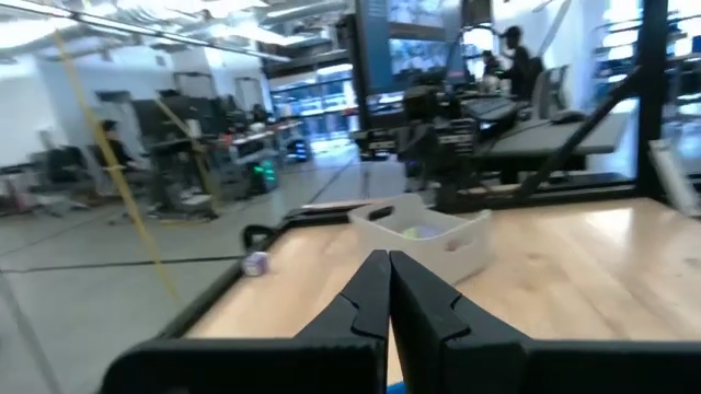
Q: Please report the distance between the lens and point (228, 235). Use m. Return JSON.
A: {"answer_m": 3.56}
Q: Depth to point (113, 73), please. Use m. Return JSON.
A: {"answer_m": 4.83}
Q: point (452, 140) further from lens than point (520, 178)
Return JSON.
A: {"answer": false}
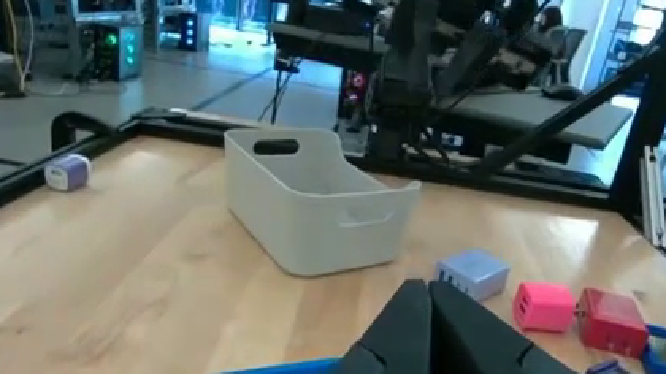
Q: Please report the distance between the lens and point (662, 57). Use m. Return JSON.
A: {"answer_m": 0.67}
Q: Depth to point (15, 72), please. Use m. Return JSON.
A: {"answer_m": 3.90}
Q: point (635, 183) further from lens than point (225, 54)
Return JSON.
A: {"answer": false}
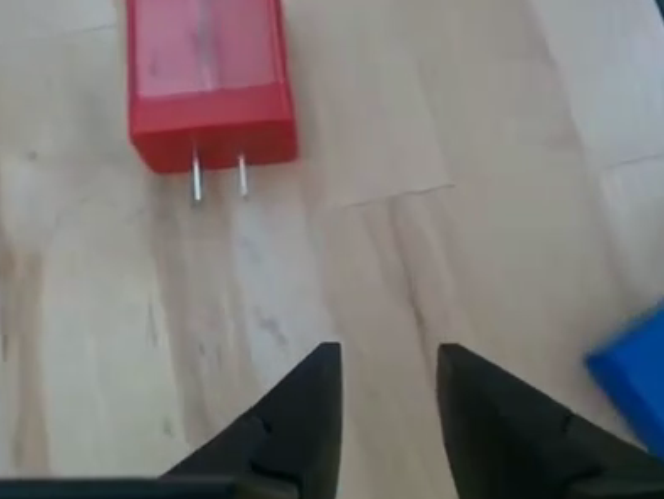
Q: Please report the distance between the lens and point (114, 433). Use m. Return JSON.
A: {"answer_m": 0.15}
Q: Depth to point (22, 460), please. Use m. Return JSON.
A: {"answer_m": 0.15}
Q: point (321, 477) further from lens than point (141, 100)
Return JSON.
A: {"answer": false}
